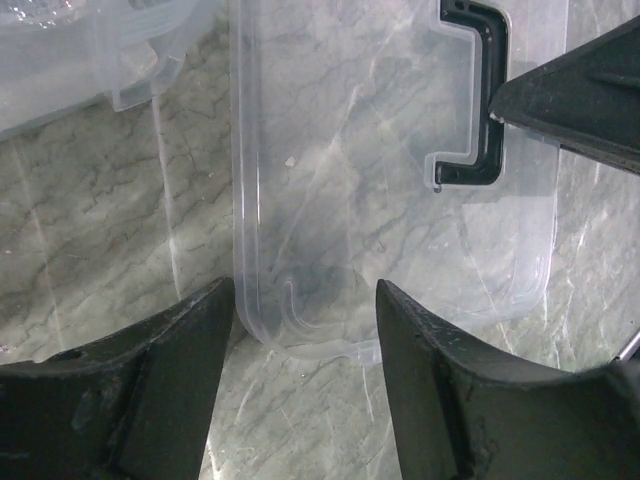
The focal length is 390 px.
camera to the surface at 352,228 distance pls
6.9 in
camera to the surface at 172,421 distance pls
3.5 in
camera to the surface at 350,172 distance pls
6.8 in
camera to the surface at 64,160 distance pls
4.9 in
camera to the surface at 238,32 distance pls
5.7 in
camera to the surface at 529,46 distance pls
8.6 in
